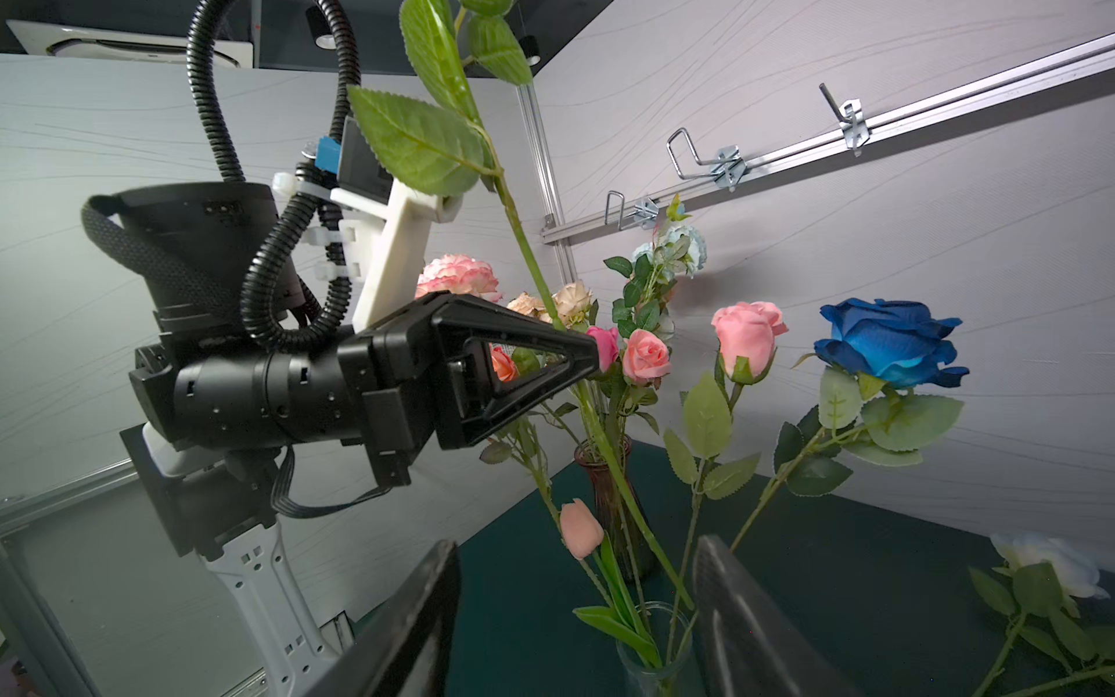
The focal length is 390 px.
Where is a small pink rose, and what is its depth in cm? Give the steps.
Pixel: (648, 354)
Opposite edges: (632, 333), (654, 378)
Size in the image = √((654 − 632)² + (378 − 333)²) = 50 px
Physical size ≈ 5.4 cm
Distance from the camera = focal length × physical size ÷ size in the image = 390 × 5.4 ÷ 50 = 42.1 cm
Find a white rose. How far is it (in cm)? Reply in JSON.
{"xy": [1028, 548], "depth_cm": 52.4}
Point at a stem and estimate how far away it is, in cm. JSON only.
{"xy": [1016, 625], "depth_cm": 45.2}
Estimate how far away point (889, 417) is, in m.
0.24
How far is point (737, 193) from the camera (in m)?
0.70
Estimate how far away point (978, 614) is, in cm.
48.6
